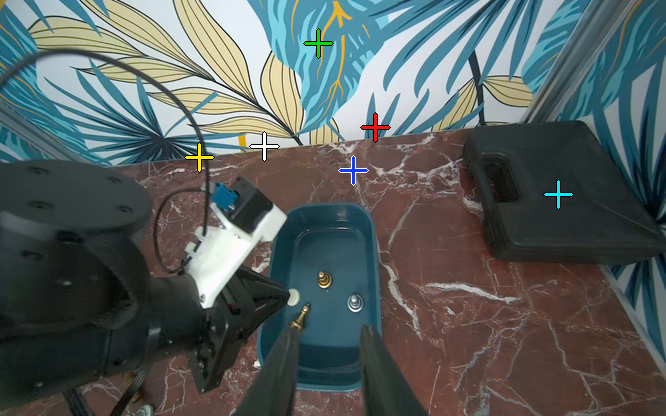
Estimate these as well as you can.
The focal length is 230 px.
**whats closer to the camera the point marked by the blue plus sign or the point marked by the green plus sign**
The point marked by the green plus sign

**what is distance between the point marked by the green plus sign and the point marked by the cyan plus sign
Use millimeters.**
454 mm

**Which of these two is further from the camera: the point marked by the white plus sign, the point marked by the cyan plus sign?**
The point marked by the white plus sign

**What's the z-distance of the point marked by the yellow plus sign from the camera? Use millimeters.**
635 mm

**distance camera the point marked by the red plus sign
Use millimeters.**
566 mm

